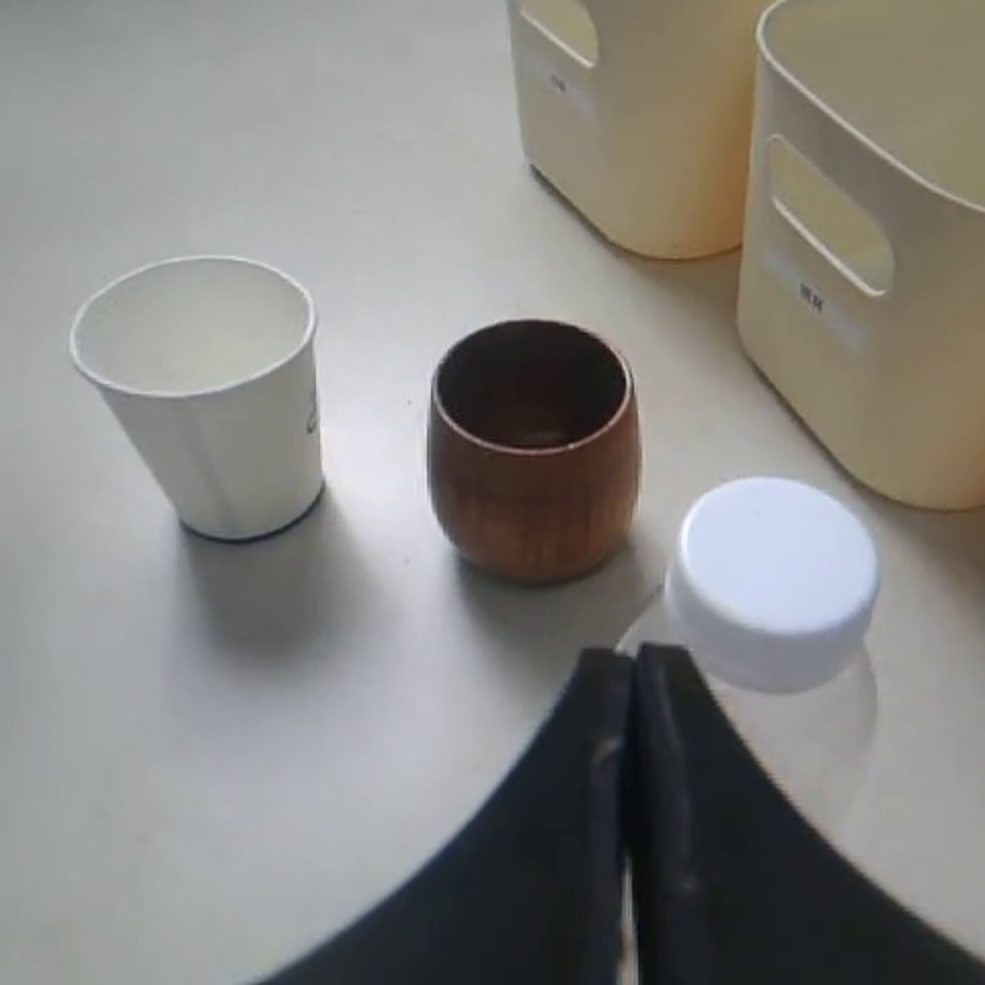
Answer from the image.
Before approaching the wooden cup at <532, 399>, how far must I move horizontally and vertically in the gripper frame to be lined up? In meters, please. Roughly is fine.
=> Left: 0.04 meters, down: 0.04 meters
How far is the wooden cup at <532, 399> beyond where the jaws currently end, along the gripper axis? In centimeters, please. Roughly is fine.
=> 25 centimeters
